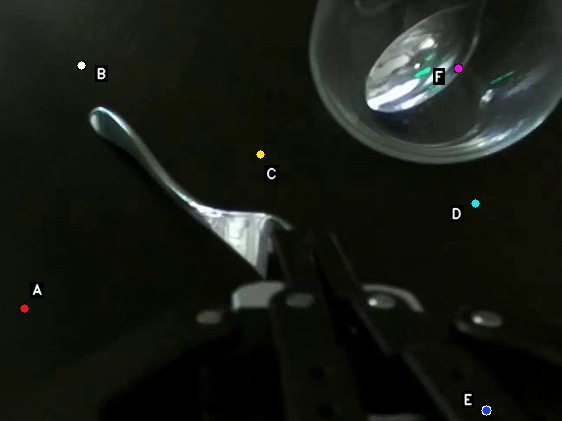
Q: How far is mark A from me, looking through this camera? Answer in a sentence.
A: Relative to the camera, mark A sits at a depth of 249mm.
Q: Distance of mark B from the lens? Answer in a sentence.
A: In camera coordinates, mark B has a depth of 292mm.
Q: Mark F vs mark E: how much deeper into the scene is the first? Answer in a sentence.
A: The additional distance from the camera to mark F, beyond mark E, is 145mm.
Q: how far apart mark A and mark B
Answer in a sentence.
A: The 3D distance between mark A and mark B comes to 118mm.
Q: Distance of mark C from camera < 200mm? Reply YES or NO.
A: NO.
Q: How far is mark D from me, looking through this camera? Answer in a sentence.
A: Seen from the camera, mark D lies at a depth of 259mm.
